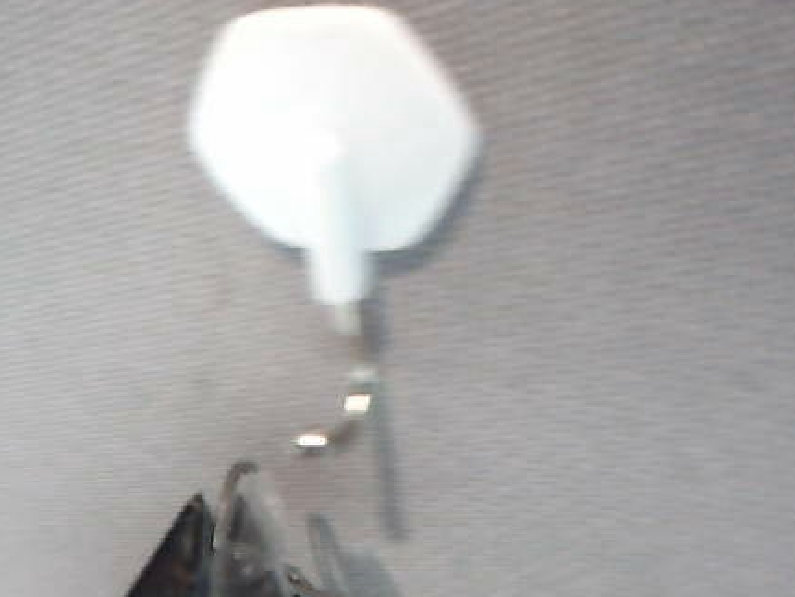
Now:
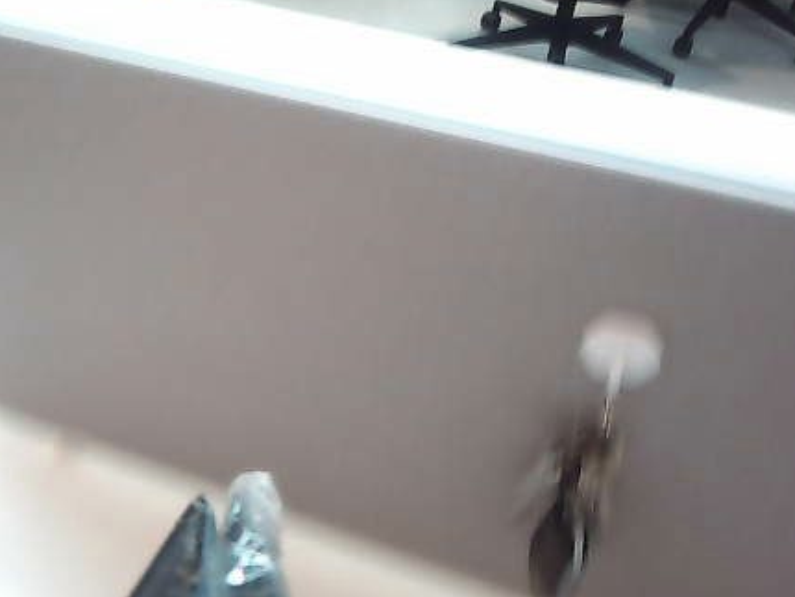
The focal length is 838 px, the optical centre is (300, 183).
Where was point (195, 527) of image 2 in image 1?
on the gripper
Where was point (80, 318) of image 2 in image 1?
out of view
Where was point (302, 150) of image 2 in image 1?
out of view
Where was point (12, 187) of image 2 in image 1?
out of view
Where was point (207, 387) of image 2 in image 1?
out of view
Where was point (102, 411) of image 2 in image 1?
out of view
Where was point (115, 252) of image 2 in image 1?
out of view
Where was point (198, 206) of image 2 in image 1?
out of view
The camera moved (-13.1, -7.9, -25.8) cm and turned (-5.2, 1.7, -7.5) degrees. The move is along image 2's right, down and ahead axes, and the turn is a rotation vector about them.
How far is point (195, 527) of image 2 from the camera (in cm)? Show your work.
Match in image 1: it moves with the camera, so can't triangulate
Depth: about 8.9 cm
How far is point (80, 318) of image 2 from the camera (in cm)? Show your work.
Match in image 1: out of view, so can't triangulate
Depth: about 48.6 cm
